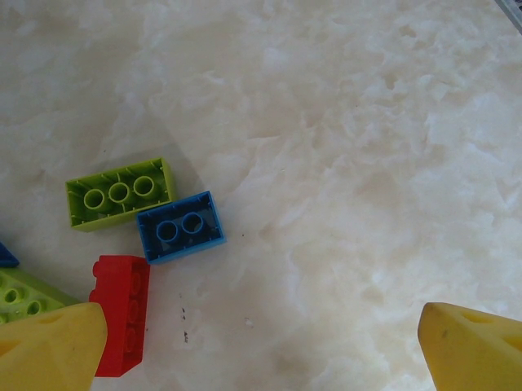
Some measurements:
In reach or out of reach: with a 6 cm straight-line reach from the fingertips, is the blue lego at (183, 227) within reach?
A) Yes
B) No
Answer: B
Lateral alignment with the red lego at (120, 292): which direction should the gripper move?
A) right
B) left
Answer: B
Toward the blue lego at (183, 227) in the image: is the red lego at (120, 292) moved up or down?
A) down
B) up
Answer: B
